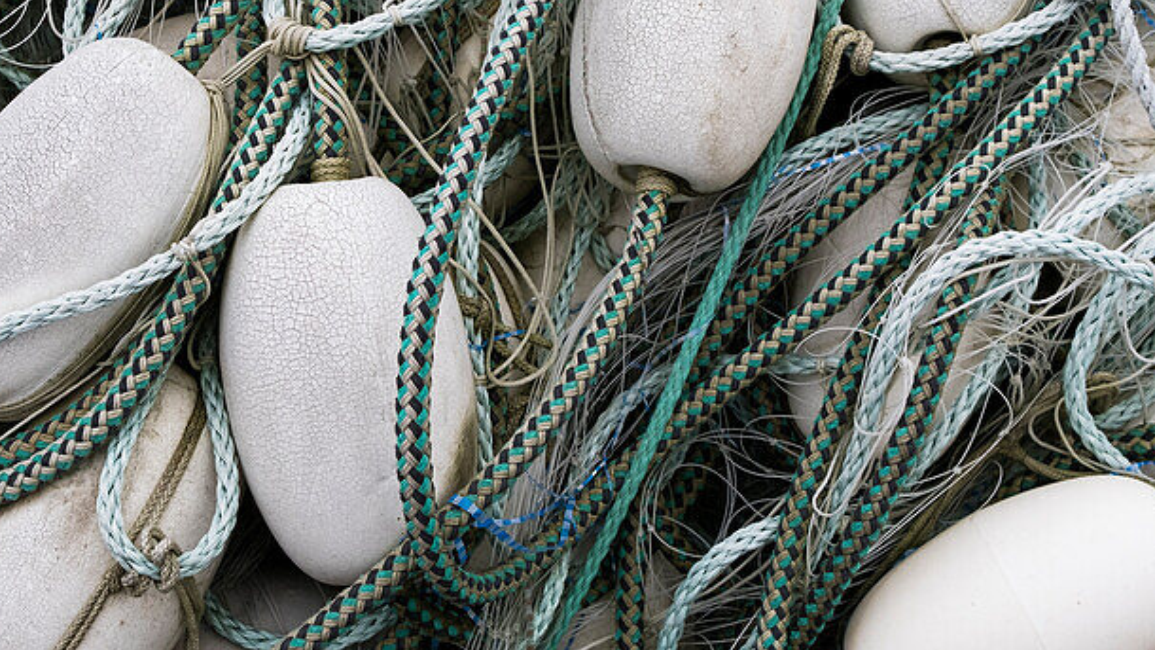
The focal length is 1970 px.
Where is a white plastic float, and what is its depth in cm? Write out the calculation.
Position in the image: (334, 370)
Edges: (326, 182), (347, 584)
Apparent span = sqrt((347 - 326)^2 + (584 - 182)^2) = 403 px
True span ≈ 14.0 cm
Depth = focal length * true span / apparent span = 1970 * 14.0 / 403 = 68.4 cm
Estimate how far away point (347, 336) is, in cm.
68.2
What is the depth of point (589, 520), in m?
0.73
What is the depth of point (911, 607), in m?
0.70
